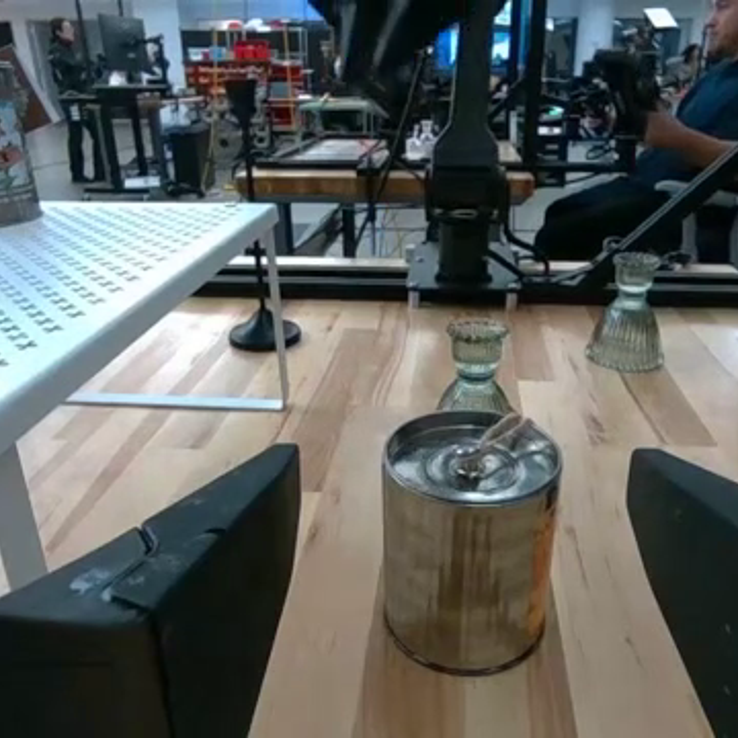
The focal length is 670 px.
The TCP, moving up or down in the tool frame to center on the lidded metal tin at <466, 538>, needs to go 9.4 centimetres down.
The camera sees the lidded metal tin at <466, 538> at a depth of 26.1 centimetres.
